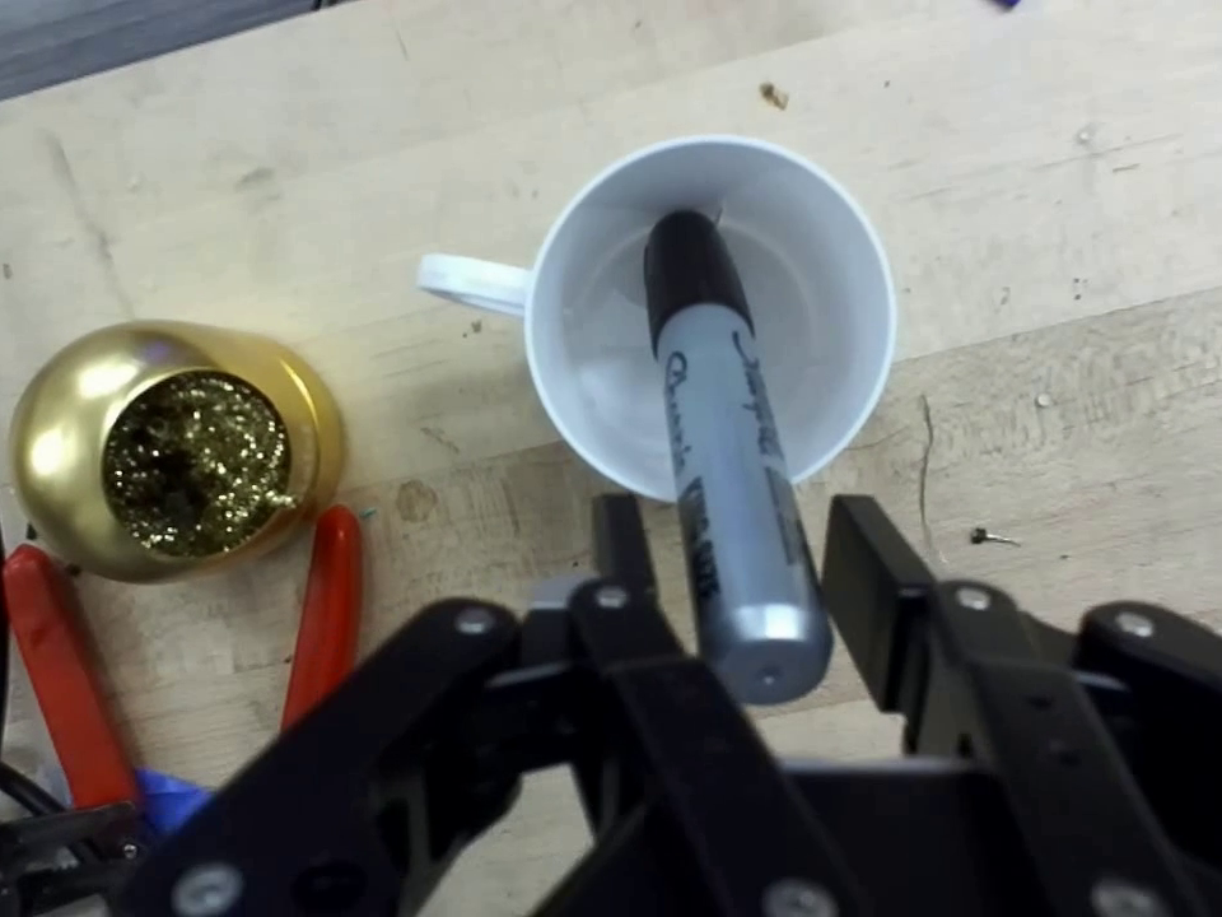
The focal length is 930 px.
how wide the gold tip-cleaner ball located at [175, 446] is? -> 8.2 cm
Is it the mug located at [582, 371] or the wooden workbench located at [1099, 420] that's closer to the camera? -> the mug
